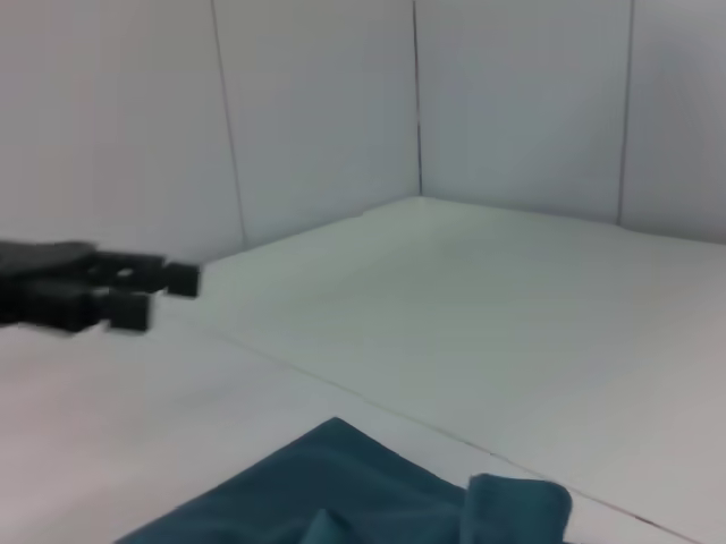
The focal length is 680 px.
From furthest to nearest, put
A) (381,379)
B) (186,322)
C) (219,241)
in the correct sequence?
(219,241) → (186,322) → (381,379)

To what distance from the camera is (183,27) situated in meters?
0.93

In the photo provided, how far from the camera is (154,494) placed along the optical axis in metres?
0.50

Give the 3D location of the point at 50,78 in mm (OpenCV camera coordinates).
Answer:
(-382, -236, 831)

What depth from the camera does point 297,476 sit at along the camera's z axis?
511 mm

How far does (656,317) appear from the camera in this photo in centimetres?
73.8

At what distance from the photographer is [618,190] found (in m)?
1.05

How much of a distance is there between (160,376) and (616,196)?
0.72 meters

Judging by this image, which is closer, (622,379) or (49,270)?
(49,270)

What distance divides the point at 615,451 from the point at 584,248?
0.50 meters

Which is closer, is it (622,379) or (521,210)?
(622,379)

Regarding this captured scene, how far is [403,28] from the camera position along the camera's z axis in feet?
3.93

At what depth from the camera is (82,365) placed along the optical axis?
28.12 inches

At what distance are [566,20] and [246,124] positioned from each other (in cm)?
49.7

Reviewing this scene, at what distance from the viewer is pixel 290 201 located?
1127 mm

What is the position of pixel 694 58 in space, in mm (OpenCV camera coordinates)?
(429, -287, 917)

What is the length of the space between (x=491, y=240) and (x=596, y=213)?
0.18 meters

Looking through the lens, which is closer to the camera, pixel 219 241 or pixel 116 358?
pixel 116 358

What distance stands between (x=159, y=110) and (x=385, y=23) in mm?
439

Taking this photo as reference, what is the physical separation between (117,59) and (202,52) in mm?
123

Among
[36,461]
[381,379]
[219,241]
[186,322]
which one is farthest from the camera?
[219,241]

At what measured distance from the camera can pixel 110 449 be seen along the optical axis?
1.846 ft

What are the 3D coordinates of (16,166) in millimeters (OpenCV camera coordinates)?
(-421, -131, 828)
